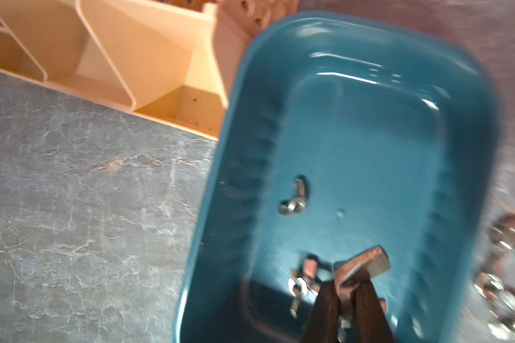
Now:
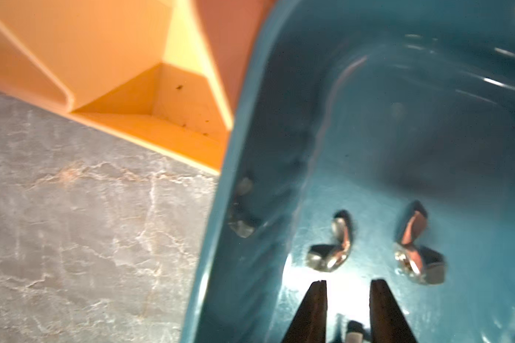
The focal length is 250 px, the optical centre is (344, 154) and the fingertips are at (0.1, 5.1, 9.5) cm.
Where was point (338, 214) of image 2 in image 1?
[298, 177]
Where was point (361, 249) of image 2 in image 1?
[314, 199]
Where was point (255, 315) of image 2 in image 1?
[240, 253]
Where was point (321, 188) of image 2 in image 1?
[286, 159]
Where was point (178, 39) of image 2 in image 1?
[195, 71]
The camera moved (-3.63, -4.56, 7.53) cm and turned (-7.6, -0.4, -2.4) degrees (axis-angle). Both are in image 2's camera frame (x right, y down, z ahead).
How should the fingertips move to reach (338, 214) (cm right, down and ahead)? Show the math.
In image 1: (298, 177)
Lens distortion: small
Without the rotation = (298, 177) rotated by (7.6, 0.4, 2.4) degrees = (300, 142)
Parallax in y = 142 - 214 = -72 px
Pixels from centre = 142 - 154 = -12 px
Depth = (focal length * move down - pixels from centre * move ahead) / parallax = (250 * (-4.56) - (-12) * 7.53) / (-72) = (-1140 - (-90.36)) / (-72) = -1049.64 / (-72) = 14.6 cm
Right of the camera ~ -0.4 cm
Down from the camera ~ 3.3 cm
Offset = (right, down, depth) - fingertips = (-0.4, 3.3, 14.6) - (0.1, 5.1, 9.5) = (-0.5, -1.8, 5.1) cm
Between the fingers? no
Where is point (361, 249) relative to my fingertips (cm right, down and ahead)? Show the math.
In image 1: (314, 199)
Lens distortion: small
Without the rotation = (314, 199) rotated by (7.6, 0.4, 2.4) degrees = (315, 164)
Parallax in y = 164 - 249 = -85 px
Pixels from centre = 164 - 154 = 10 px
Depth = (focal length * move down - pixels from centre * move ahead) / parallax = (250 * (-4.56) - 10 * 7.53) / (-85) = (-1140 - 75.3) / (-85) = -1215.3 / (-85) = 14.3 cm
Right of the camera ~ 1.0 cm
Down from the camera ~ 5.1 cm
Offset = (right, down, depth) - fingertips = (1.0, 5.1, 14.3) - (0.1, 5.1, 9.5) = (0.9, 0.0, 4.8) cm
Between the fingers? no
